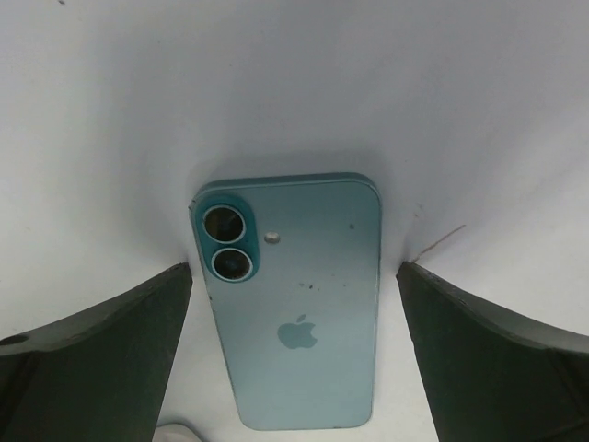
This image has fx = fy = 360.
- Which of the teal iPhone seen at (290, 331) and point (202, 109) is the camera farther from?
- the teal iPhone seen at (290, 331)
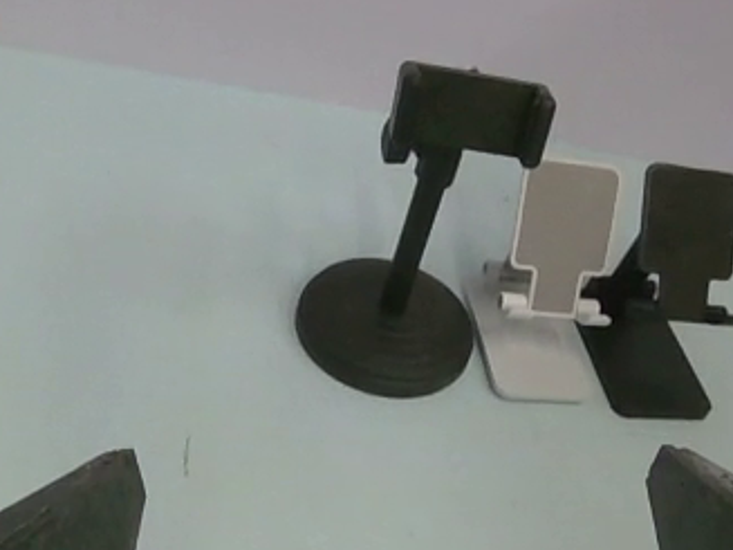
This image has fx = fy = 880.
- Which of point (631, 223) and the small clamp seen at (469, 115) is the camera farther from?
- point (631, 223)
